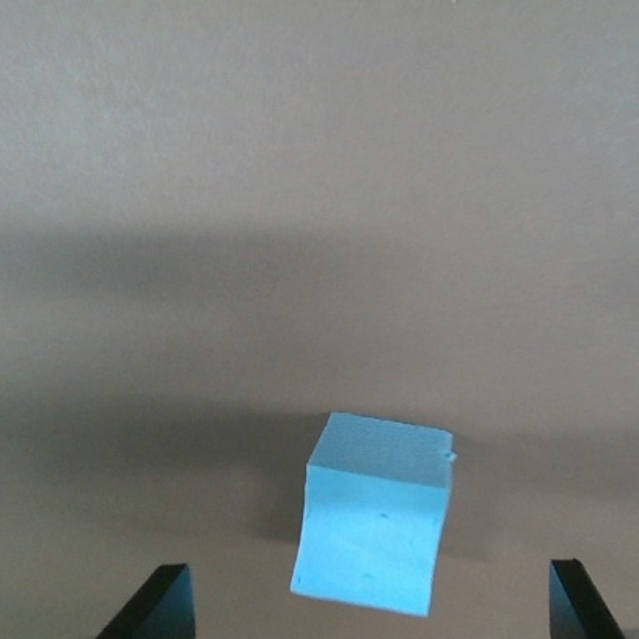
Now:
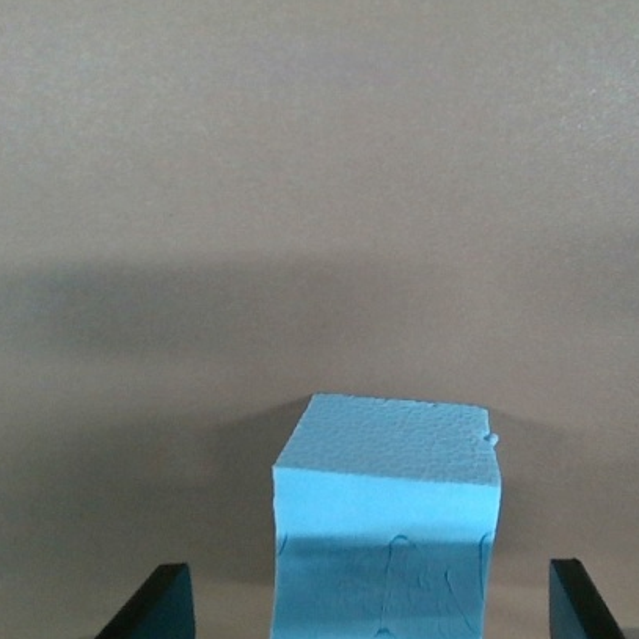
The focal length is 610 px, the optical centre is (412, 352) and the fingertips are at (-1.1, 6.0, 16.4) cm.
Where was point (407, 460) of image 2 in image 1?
[392, 467]
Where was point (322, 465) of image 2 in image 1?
[337, 465]
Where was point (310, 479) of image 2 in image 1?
[329, 474]
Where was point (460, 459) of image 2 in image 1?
[427, 469]
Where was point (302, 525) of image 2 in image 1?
[323, 500]
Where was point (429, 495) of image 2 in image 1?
[403, 491]
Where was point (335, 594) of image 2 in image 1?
[341, 543]
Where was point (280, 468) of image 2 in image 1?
[311, 465]
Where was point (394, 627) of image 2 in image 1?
[375, 573]
